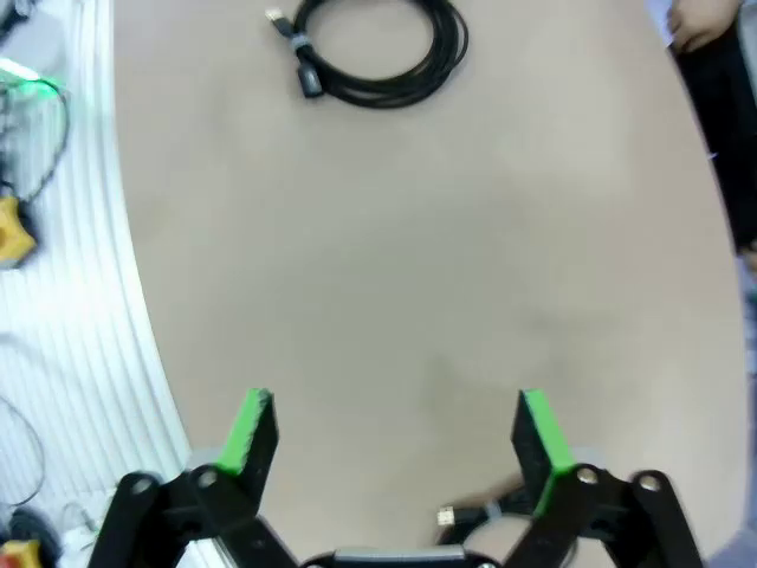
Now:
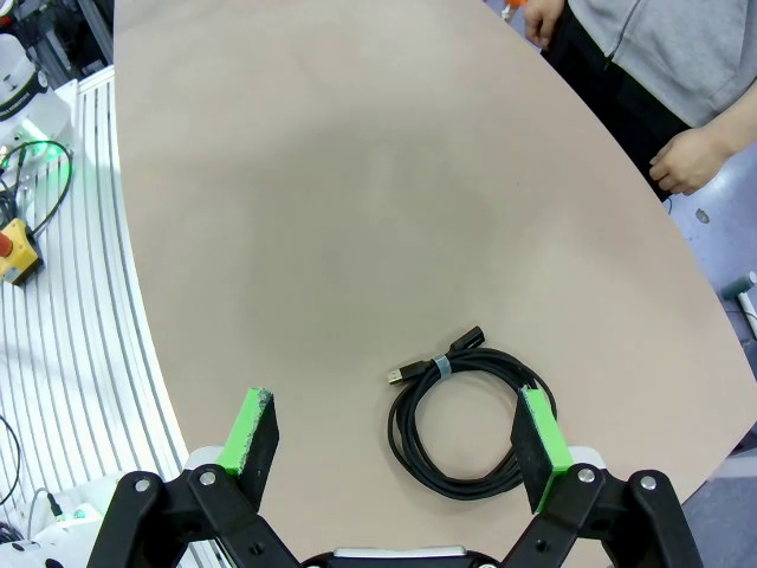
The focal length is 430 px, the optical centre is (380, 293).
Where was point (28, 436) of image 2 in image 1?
[49, 436]
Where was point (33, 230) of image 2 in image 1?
[27, 196]
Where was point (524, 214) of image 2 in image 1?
[619, 350]
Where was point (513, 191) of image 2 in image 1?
[618, 317]
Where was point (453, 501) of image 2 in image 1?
out of view
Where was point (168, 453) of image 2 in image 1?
hidden
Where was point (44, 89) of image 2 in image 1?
[24, 17]
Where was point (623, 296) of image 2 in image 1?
[674, 443]
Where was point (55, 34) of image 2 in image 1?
out of view
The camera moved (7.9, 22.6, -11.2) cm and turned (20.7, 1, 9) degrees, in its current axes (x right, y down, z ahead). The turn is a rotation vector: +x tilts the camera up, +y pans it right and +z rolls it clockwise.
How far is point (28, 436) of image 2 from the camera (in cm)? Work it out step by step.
In image 1: (49, 436)
Lens distortion: too large to triangulate
Depth by eye ≈ 46.2 cm
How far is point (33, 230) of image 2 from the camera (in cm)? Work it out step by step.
In image 1: (27, 196)
Lens distortion: too large to triangulate
Depth by eye ≈ 57.9 cm
